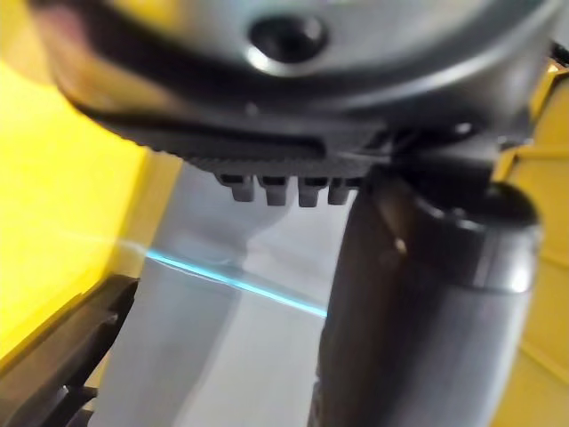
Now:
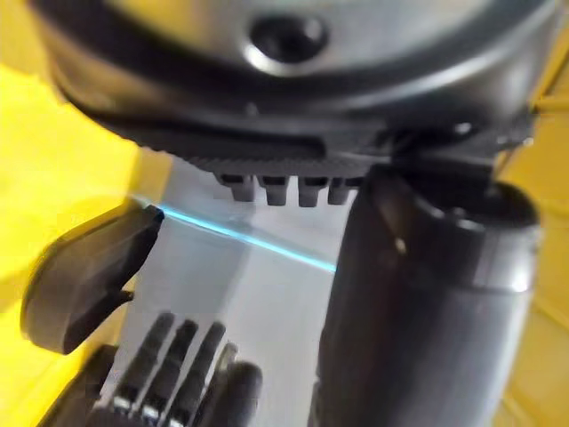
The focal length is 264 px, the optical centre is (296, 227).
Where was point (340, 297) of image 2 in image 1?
on the gripper
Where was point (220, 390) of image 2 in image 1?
out of view
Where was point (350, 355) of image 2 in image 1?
on the gripper
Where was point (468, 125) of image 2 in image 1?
on the gripper
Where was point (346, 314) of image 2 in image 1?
on the gripper
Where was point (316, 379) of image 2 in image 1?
on the gripper
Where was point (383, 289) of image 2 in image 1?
on the gripper
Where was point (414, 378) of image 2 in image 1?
on the gripper
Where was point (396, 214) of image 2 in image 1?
on the gripper
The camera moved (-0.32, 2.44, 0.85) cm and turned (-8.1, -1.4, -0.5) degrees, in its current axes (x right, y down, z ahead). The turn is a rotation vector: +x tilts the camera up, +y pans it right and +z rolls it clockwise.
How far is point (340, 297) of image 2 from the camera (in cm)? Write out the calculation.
In image 1: it moves with the camera, so can't triangulate
Depth ≈ 6.7 cm
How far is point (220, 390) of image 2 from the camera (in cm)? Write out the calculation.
In image 1: out of view, so can't triangulate
Depth ≈ 10.6 cm
